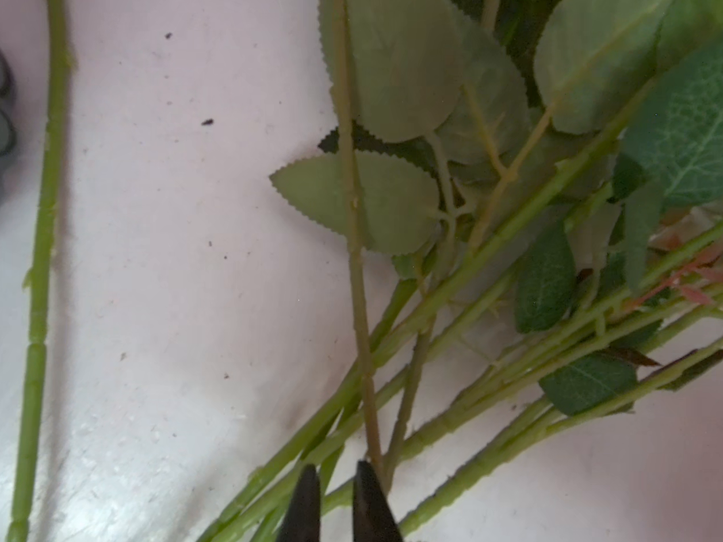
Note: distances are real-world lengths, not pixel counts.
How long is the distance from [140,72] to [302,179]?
0.07 meters

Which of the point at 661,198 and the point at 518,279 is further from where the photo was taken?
the point at 518,279

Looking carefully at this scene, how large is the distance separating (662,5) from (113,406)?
21.1 cm

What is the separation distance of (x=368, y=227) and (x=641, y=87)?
93mm

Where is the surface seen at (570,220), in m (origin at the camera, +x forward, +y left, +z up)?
(0.141, -0.072, 0.017)

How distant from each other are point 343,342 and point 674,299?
0.12 metres

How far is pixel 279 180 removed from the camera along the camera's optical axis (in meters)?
0.12

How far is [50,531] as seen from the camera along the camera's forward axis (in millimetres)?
122

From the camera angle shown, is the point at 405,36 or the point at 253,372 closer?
the point at 405,36

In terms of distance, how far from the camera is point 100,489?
127 millimetres

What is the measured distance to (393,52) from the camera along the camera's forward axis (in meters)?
0.12

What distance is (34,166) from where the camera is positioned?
0.12 meters

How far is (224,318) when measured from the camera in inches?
5.49

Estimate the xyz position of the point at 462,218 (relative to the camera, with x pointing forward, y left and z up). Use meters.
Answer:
(0.124, -0.031, 0.015)

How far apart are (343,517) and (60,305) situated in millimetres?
127

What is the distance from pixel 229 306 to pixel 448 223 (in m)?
0.08

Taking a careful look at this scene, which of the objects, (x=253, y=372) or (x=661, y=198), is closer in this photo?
(x=661, y=198)

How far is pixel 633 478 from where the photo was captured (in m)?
0.20

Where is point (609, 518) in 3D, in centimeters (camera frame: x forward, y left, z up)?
(19.3, -11.5, -10.9)

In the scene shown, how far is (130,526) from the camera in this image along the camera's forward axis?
0.13 metres

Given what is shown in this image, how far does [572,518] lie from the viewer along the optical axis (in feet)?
0.61
